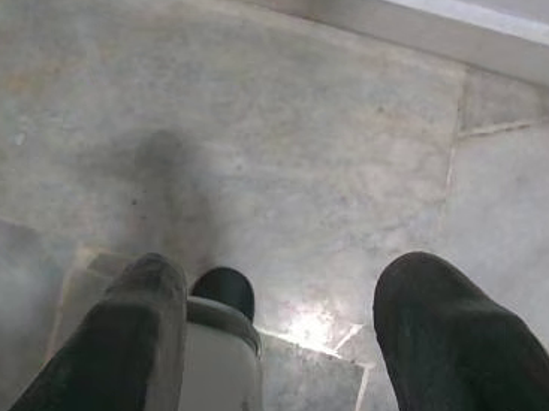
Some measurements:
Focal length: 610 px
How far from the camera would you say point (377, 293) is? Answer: Roughly 10.4 centimetres from the viewpoint.
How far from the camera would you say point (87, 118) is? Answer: Roughly 63.5 centimetres from the viewpoint.
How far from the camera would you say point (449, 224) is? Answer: Roughly 63.7 centimetres from the viewpoint.
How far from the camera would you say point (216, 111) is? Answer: Roughly 64.0 centimetres from the viewpoint.
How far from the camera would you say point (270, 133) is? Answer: Roughly 64.0 centimetres from the viewpoint.
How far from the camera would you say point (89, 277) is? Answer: Roughly 61.9 centimetres from the viewpoint.
